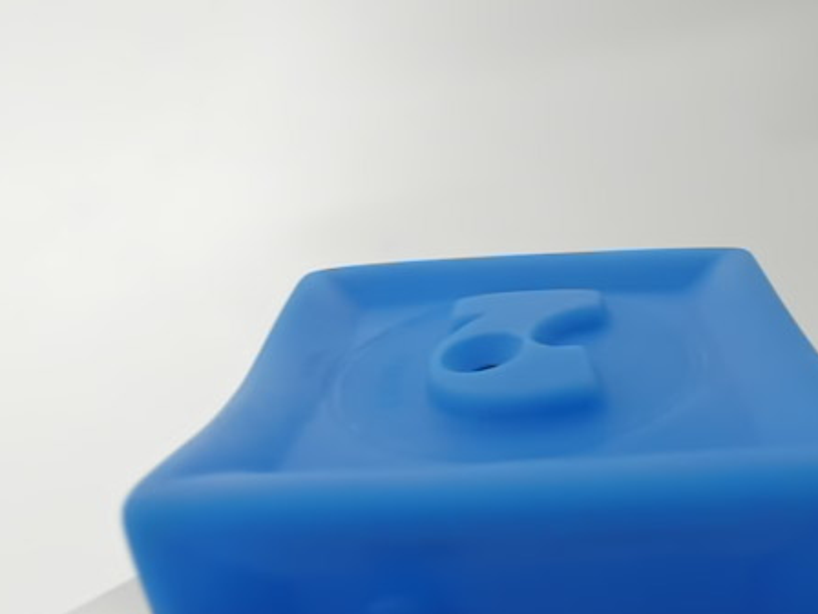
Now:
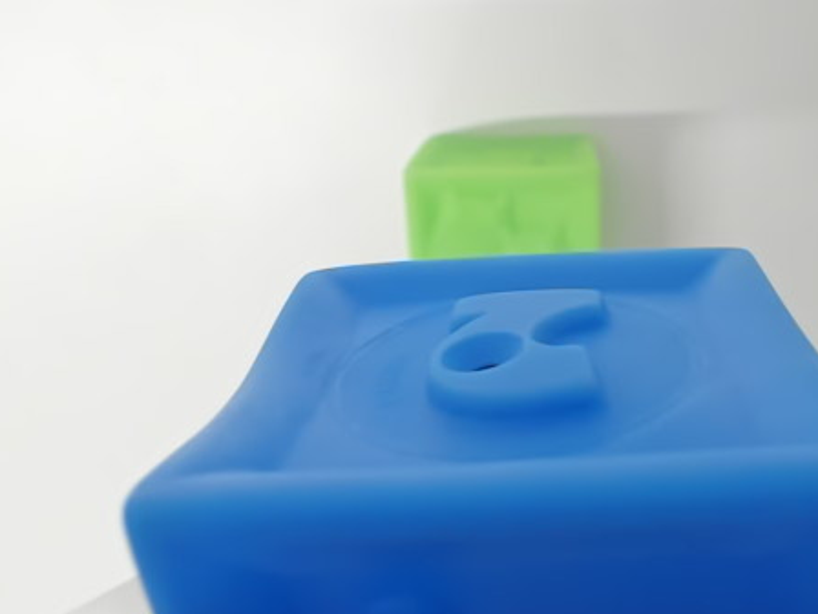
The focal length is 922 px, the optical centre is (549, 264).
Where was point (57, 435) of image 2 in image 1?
out of view
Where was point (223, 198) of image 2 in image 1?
[80, 548]
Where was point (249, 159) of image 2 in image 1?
[97, 509]
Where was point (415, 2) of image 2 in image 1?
[229, 338]
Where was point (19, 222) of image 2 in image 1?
out of view
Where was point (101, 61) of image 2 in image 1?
out of view
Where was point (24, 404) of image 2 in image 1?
out of view
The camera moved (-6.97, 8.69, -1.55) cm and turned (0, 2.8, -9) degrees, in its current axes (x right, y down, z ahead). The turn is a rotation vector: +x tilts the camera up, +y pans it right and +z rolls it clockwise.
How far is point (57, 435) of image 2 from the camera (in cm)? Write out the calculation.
In image 1: out of view, so can't triangulate
Depth ≈ 33.1 cm
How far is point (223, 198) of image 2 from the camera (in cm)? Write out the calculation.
In image 1: (80, 548)
Lens distortion: small
Corrected for the turn = (80, 548) rotated by (0, -2.8, 9) degrees = (-18, 473)
Disparity in y = 473 - 198 = 275 px
Pixels from centre = 473 - 264 = 209 px
Depth = (focal length · move down - pixels from centre · move ahead) / disparity = (922 · 8.69 - 209 · (-1.55)) / 275 = (8012.18 - (-323.95)) / 275 = 8336.13 / 275 = 30.3 cm
